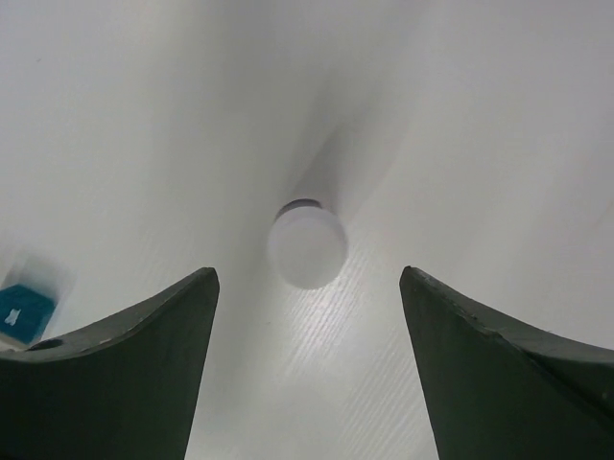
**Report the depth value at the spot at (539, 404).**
6 centimetres.

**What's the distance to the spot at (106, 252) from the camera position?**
29 centimetres.

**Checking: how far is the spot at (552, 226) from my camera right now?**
30 centimetres.

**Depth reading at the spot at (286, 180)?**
28 centimetres.

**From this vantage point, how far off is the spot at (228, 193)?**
29 centimetres.

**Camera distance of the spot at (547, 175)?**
29 centimetres.

